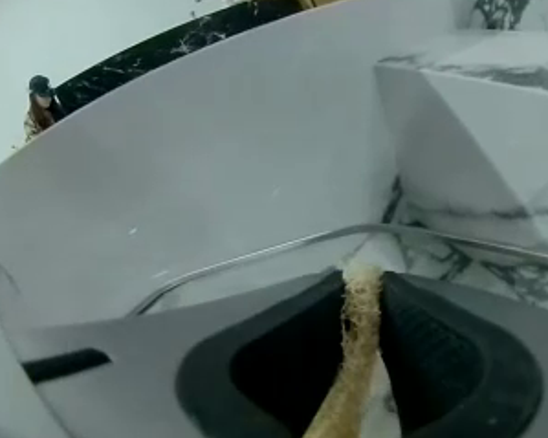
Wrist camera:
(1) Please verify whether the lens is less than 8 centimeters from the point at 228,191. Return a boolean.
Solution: False
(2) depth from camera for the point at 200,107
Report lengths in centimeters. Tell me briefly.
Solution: The camera is 12.9 centimeters from the point at 200,107.
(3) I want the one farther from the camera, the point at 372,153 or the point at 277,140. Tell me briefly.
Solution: The point at 372,153 is further away.
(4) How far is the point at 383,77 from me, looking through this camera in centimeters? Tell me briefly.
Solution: 13.6 centimeters, roughly.
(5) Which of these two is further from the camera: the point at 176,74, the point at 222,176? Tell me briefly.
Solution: The point at 222,176, by depth.
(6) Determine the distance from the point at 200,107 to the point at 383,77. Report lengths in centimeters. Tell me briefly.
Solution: The distance is about 10.2 centimeters.
